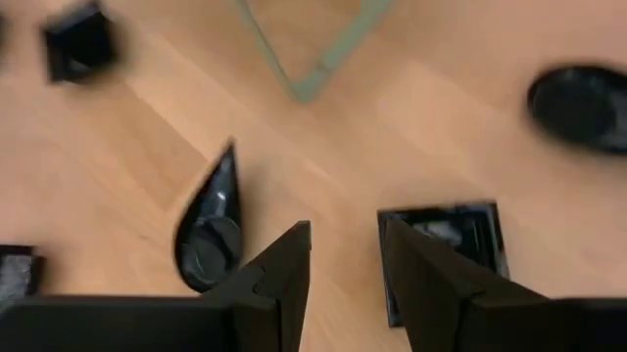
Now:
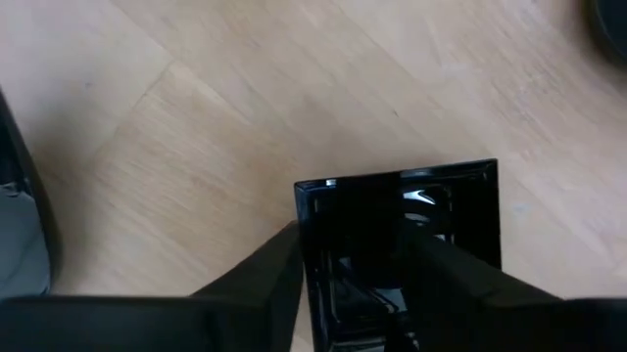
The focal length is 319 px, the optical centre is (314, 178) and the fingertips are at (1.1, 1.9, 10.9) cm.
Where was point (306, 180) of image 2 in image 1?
[385, 208]
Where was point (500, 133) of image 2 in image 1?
[492, 185]
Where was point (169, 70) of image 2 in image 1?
[302, 161]
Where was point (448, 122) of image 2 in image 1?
[459, 181]
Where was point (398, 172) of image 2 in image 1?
[437, 205]
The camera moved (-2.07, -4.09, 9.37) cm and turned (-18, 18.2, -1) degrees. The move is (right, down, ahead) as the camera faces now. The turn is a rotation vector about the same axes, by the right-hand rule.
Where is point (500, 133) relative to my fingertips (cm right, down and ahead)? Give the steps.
Match in image 1: (492, 185)
Lens distortion: small
Corrected for the turn = (492, 185) rotated by (18, -18.2, 1) degrees = (380, 88)
Disparity in x = 380 - 500 = -120 px
Pixels from centre = 380 - 314 = 66 px
Depth = (focal length × move right - pixels from centre × move ahead) / disparity = (319 × (-2.07) - 66 × 9.37) / (-120) = (-660.33 - 618.42) / (-120) = -1278.75 / (-120) = 10.7 cm
Right of the camera = (x - centre x) × depth / focal length = (500 - 314) × 10.7 / 319 = 6.2 cm
Down from the camera = (y - centre y) × depth / focal length = (133 - 178) × 10.7 / 319 = -1.5 cm
From the fingertips = (right, down, depth) - fingertips = (6.2, -1.5, 10.7) - (1.1, 1.9, 10.9) = (5.1, -3.4, -0.2) cm
If I closed now, would that point be between the fingertips? no
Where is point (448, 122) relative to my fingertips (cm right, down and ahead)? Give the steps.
Match in image 1: (459, 181)
Lens distortion: small
Corrected for the turn = (459, 181) rotated by (18, -18.2, 1) degrees = (353, 83)
Disparity in x = 353 - 448 = -95 px
Pixels from centre = 353 - 314 = 39 px
Depth = (focal length × move right - pixels from centre × move ahead) / disparity = (319 × (-2.07) - 39 × 9.37) / (-95) = (-660.33 - 365.43) / (-95) = -1025.76 / (-95) = 10.8 cm
Right of the camera = (x - centre x) × depth / focal length = (448 - 314) × 10.8 / 319 = 4.5 cm
Down from the camera = (y - centre y) × depth / focal length = (122 - 178) × 10.8 / 319 = -1.9 cm
From the fingertips = (right, down, depth) - fingertips = (4.5, -1.9, 10.8) - (1.1, 1.9, 10.9) = (3.4, -3.8, -0.1) cm
If I closed now, would that point be between the fingertips? no
